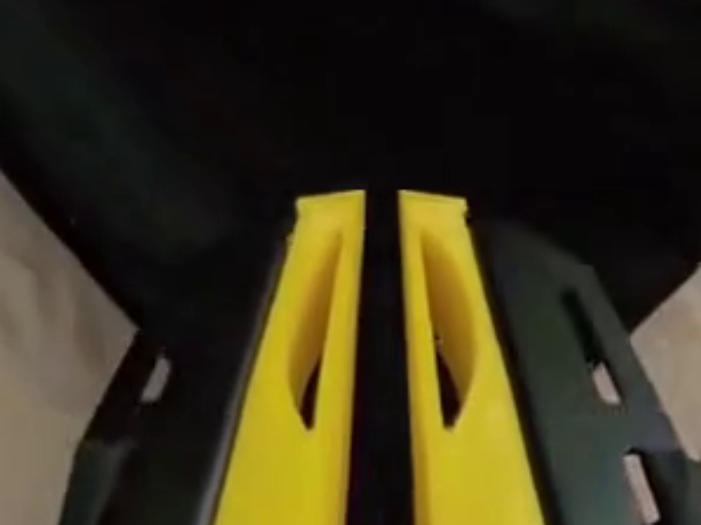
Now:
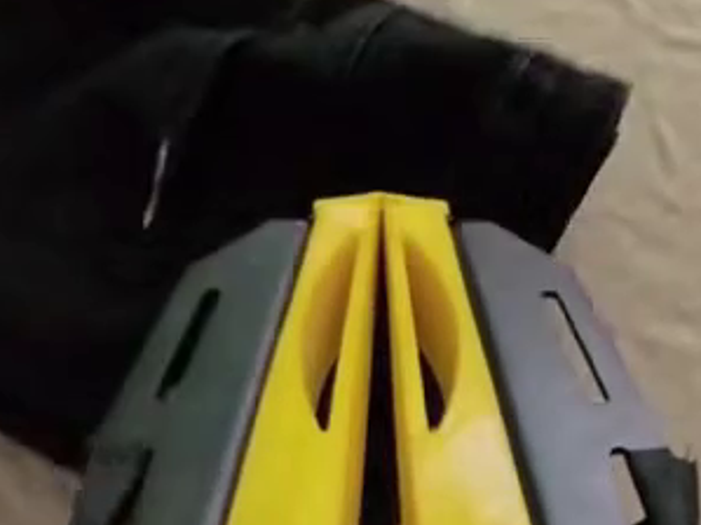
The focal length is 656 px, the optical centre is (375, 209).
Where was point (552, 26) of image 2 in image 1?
out of view
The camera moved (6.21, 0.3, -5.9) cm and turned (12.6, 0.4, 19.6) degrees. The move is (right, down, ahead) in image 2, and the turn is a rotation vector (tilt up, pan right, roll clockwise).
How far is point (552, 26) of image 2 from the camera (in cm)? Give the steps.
In image 1: out of view, so can't triangulate
Depth ~ 37.5 cm
